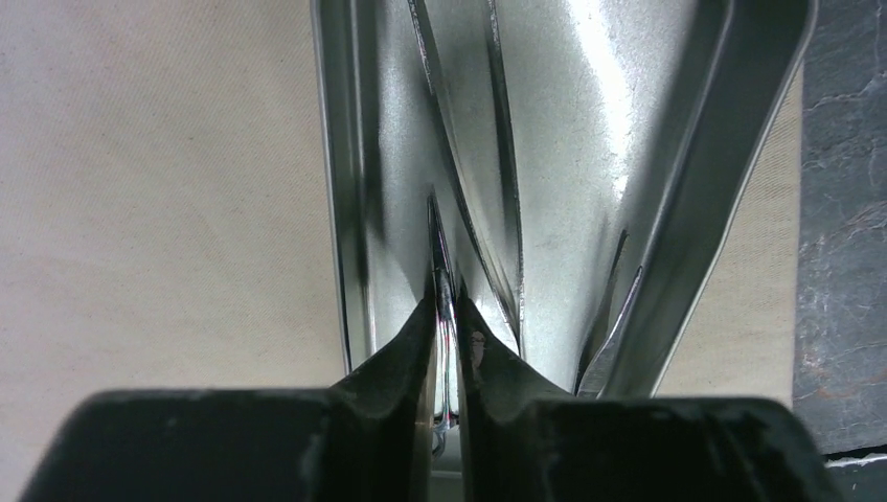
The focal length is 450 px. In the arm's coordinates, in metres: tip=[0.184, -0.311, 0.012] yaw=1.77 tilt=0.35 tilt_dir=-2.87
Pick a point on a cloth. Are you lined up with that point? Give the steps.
Cloth: pixel (167, 287)
Going straight down, the gripper lands at: (444, 308)
Offset right in the picture ~ -0.091 m
Offset up in the picture ~ 0.008 m
Picture right, in the arm's axes = (cos(yaw), sin(yaw)) = (cos(1.77), sin(1.77)) = (-0.198, 0.980)
Picture up, in the arm's axes = (-sin(yaw), cos(yaw)) = (-0.980, -0.198)
Move = offset right * picture right + offset up * picture up = -0.091 * (-0.198, 0.980) + 0.008 * (-0.980, -0.198) = (0.010, -0.091) m
New position = tip + move = (0.184, -0.311) + (0.010, -0.091) = (0.194, -0.402) m
Length of the move = sqrt(0.010**2 + (-0.091)**2) = 0.092 m
Lined up (within 0.02 m)? 0.092 >= 0.02, so no
